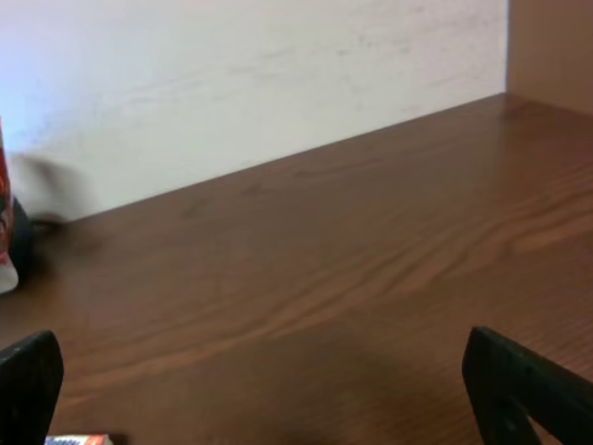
Of the spot at <293, 307> and the spot at <109, 226>, the one in front from the camera's view is the spot at <293, 307>.
